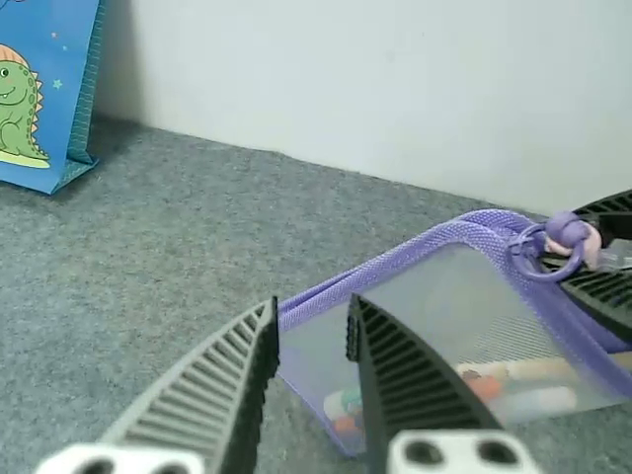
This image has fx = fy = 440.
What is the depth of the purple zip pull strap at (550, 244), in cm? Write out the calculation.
Real size ~ 2.1 cm
Endpoints: (541, 223), (566, 278)
Apparent size = sqrt((566 - 541)**2 + (278 - 223)**2) = 60 px
Depth = focal length * real size / apparent size = 440 * 2.1 / 60 = 15.4 cm
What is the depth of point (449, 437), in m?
0.07
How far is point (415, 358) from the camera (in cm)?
10.3
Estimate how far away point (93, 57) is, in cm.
44.0
